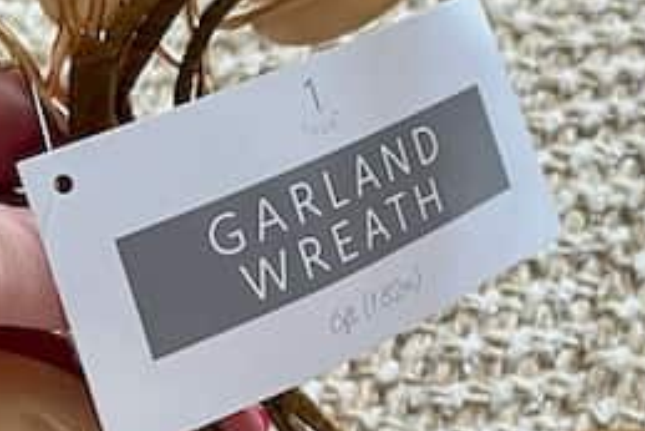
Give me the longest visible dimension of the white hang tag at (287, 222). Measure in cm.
9.6

